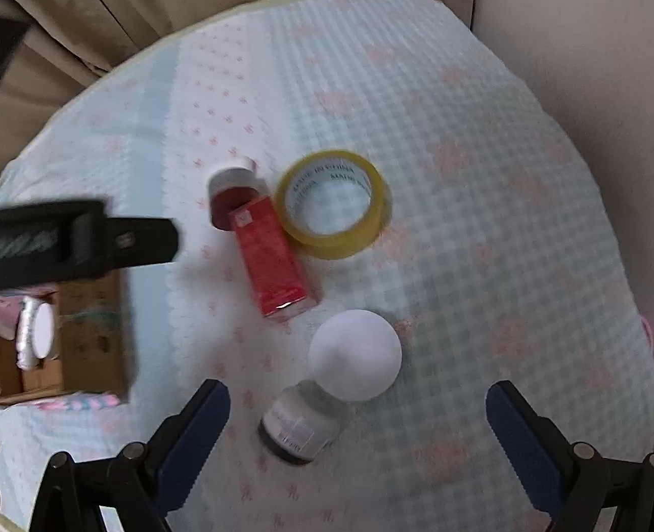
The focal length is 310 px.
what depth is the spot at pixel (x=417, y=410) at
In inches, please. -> 8.4 in
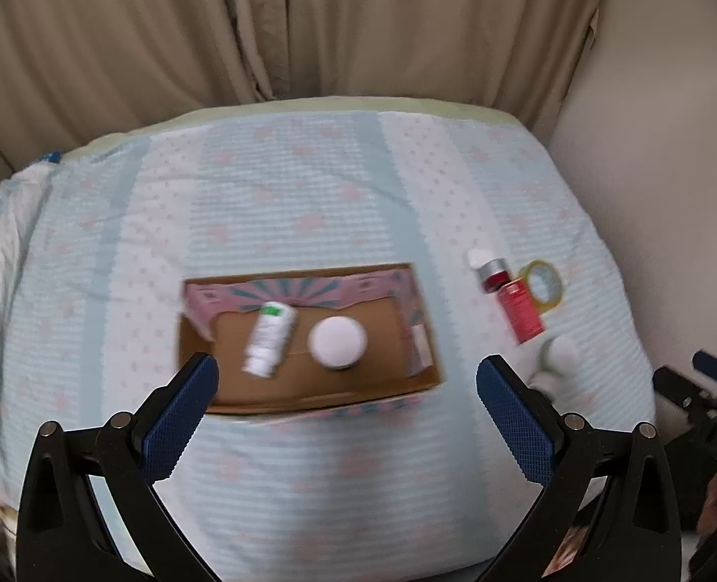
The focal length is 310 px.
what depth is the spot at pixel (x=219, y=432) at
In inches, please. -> 14.1 in
